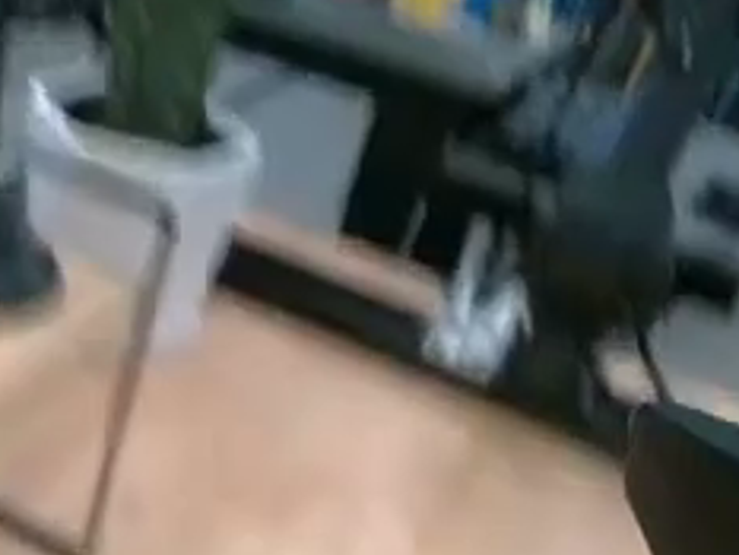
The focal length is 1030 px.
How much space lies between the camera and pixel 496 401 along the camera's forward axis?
735 mm

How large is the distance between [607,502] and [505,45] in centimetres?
70.4

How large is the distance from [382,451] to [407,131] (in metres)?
0.52

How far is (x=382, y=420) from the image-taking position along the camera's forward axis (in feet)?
2.18

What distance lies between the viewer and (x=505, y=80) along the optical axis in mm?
1083

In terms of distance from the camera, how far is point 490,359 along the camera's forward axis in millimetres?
747

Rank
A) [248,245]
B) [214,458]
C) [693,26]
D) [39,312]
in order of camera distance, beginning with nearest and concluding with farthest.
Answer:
[39,312] → [693,26] → [214,458] → [248,245]

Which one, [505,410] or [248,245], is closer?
[505,410]

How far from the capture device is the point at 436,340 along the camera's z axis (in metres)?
0.76

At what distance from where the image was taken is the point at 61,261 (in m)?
0.39

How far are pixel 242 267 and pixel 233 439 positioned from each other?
212 millimetres

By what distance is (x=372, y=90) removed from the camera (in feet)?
3.51

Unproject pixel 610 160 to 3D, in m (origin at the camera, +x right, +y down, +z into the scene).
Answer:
(0.149, -0.075, 0.700)

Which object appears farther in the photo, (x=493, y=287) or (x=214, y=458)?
(x=493, y=287)

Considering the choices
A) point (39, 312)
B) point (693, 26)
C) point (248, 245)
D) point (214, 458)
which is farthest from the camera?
point (248, 245)

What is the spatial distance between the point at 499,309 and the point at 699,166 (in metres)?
0.52

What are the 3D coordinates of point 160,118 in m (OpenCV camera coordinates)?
(-0.123, -0.093, 0.591)

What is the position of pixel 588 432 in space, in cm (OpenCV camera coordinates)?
(14.0, 10.3, 72.4)

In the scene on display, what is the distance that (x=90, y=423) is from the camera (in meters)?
0.55

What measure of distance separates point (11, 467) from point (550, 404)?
0.38 m

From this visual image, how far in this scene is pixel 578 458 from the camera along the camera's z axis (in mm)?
705

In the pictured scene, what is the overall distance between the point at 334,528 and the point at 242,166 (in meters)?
0.21

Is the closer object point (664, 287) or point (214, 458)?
point (214, 458)
